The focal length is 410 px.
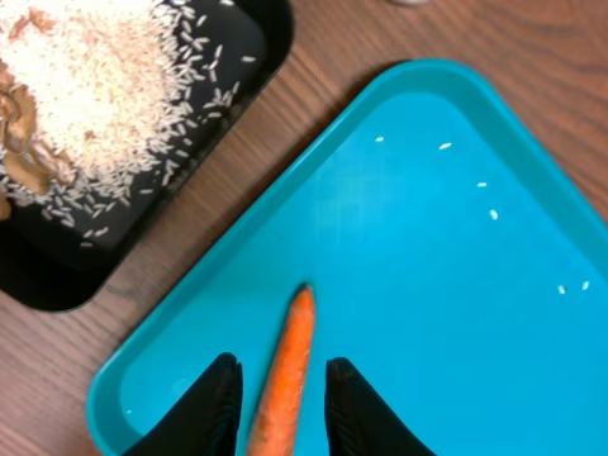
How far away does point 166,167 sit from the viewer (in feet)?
0.718

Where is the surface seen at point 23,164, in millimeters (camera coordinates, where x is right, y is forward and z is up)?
(-144, 203, 33)

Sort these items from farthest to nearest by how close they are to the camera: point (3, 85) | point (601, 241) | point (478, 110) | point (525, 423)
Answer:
point (525, 423) > point (601, 241) > point (478, 110) > point (3, 85)

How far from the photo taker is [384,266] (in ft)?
0.814

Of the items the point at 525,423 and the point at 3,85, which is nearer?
the point at 3,85

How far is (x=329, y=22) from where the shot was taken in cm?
21.9

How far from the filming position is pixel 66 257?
0.723 ft

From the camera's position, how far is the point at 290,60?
0.220m

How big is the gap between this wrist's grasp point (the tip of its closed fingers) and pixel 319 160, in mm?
149

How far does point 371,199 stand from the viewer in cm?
23.8

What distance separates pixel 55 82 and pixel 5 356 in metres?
0.159

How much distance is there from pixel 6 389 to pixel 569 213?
35.1 cm

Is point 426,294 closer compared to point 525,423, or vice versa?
point 426,294

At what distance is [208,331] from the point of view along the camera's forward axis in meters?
0.241

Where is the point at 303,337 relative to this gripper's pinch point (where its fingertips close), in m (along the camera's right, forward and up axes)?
(0.005, 0.146, -0.030)

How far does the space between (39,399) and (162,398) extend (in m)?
0.074

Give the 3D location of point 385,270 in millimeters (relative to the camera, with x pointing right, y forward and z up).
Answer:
(49, 249, -25)

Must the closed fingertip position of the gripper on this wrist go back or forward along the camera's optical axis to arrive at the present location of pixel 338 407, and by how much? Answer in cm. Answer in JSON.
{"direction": "back", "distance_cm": 1.7}

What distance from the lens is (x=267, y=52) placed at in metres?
0.214

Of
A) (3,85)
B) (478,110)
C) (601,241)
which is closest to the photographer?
(3,85)

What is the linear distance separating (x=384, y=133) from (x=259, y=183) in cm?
7.5

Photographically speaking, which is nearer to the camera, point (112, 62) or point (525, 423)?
point (112, 62)

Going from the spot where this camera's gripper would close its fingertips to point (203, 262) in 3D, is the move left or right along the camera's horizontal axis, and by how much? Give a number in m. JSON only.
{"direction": "left", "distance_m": 0.048}

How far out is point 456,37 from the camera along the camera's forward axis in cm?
23.0

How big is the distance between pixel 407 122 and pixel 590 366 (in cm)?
21.2

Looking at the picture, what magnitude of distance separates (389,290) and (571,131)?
0.145 metres

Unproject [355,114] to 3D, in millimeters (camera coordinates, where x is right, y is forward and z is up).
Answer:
(27, 216, 59)
